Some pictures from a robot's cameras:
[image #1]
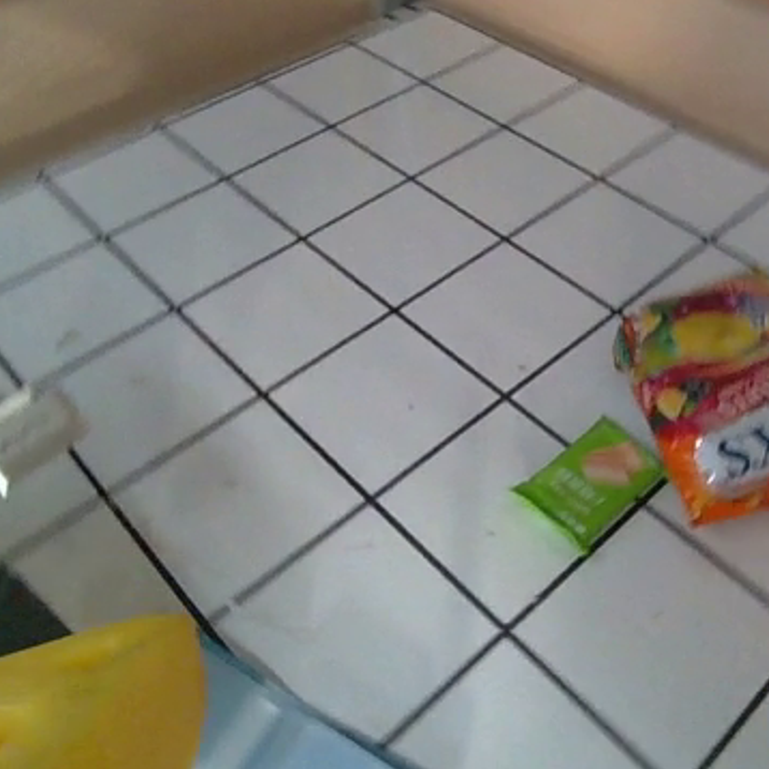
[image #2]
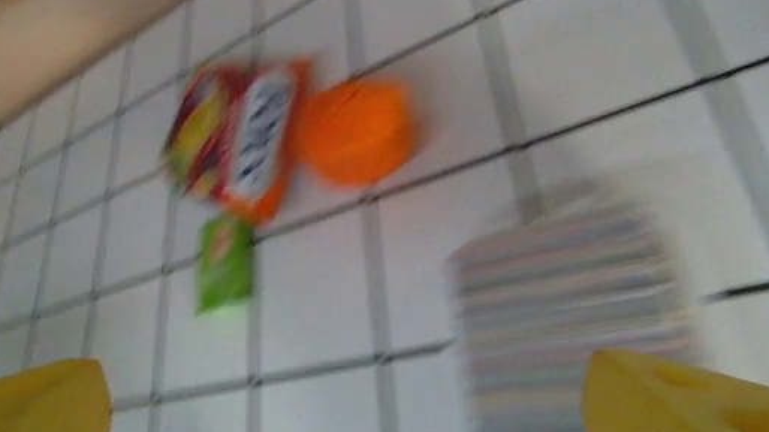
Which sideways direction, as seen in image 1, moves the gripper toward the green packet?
right
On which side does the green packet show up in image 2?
left
